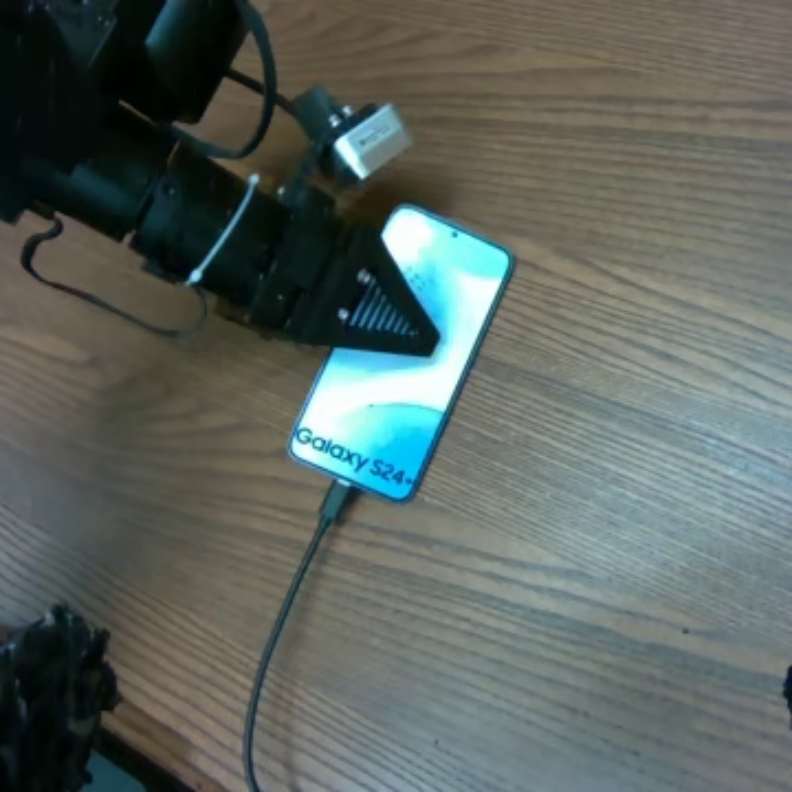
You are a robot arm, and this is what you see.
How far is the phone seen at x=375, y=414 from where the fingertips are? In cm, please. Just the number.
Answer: 32.2
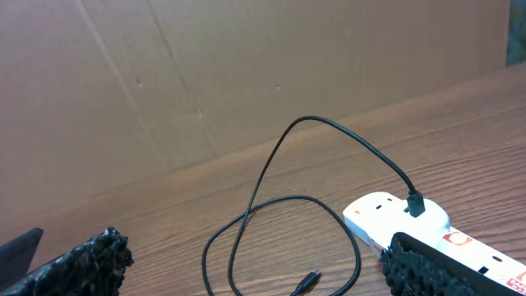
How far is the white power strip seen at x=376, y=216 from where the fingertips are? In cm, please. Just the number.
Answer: 23.6
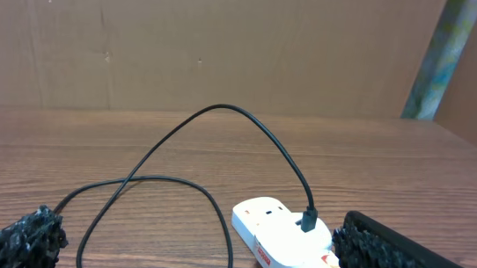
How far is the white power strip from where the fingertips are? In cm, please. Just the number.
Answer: 18.6
